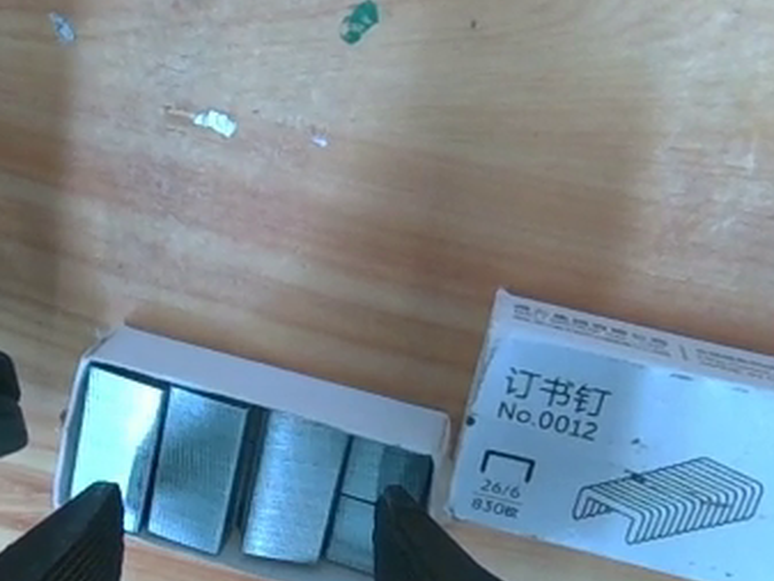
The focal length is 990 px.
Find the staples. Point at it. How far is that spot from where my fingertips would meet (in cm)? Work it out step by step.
Where the fingertips would meet: pixel (245, 505), depth ≈ 14.9 cm
Staples: pixel (205, 471), depth ≈ 15.2 cm
Forward = object depth - fingertip depth = 15.2 - 14.9 = 0.3 cm
Right of the fingertips ≈ -0.6 cm
Down from the fingertips ≈ -0.5 cm
Distance = √(forward² + right² + down²) = √(0.3² + (-0.6)² + (-0.5)²) = 0.8 cm
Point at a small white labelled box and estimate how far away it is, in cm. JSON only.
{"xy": [678, 453], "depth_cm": 12.9}
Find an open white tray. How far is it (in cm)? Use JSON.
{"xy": [253, 382], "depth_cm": 15.2}
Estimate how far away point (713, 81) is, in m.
0.13
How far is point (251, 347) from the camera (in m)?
0.16
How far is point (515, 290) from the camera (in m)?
0.14
